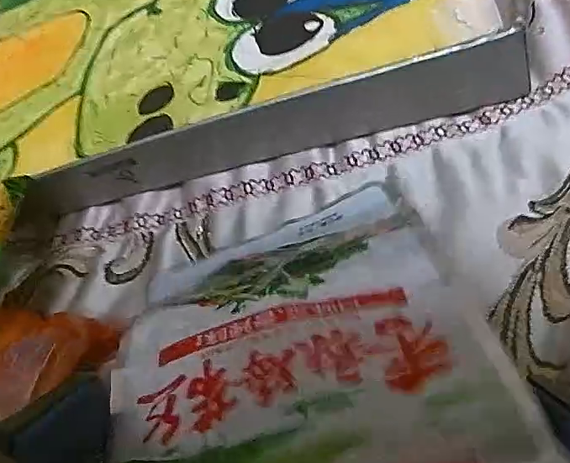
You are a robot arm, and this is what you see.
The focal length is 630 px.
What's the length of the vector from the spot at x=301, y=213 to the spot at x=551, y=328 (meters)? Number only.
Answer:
0.105
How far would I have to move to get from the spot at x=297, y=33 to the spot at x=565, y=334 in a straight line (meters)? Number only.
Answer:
0.188
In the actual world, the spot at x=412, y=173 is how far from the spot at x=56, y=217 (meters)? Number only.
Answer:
0.166
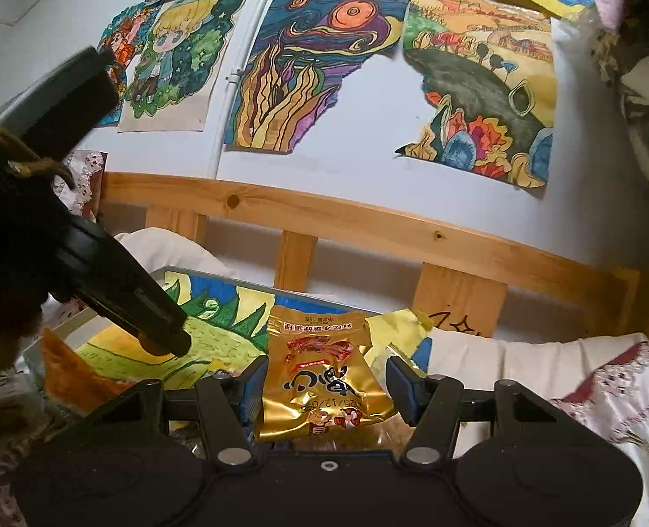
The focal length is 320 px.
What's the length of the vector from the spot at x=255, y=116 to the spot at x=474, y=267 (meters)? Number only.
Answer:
0.415
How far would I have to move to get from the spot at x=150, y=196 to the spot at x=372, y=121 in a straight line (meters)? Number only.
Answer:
0.384
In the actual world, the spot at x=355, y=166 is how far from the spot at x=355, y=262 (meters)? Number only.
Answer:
0.149
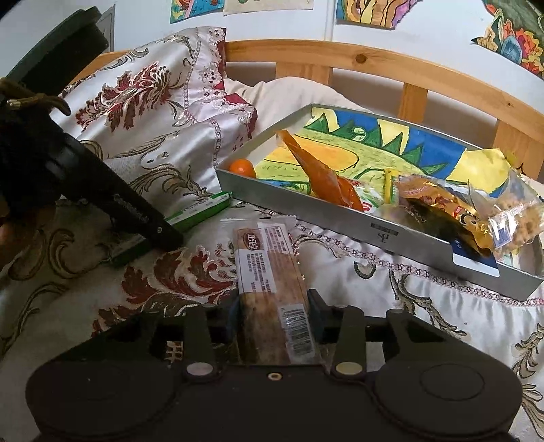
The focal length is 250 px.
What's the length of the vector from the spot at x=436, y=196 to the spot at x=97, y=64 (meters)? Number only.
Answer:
0.619
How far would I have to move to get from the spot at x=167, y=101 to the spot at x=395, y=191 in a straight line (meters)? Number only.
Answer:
0.367
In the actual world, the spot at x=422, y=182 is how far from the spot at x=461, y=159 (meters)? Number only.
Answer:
0.177
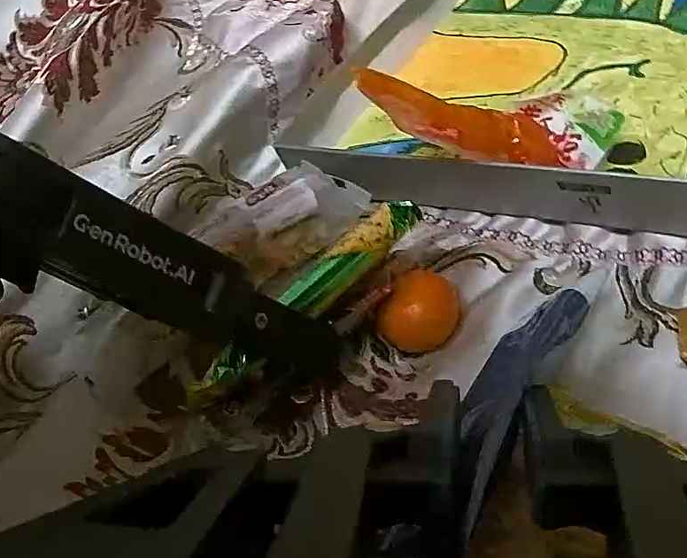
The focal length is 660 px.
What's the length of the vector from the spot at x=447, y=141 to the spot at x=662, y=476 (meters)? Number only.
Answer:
0.218
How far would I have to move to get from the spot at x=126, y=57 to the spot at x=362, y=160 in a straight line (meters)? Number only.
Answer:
0.239
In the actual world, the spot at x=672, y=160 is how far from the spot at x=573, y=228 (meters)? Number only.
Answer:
0.062
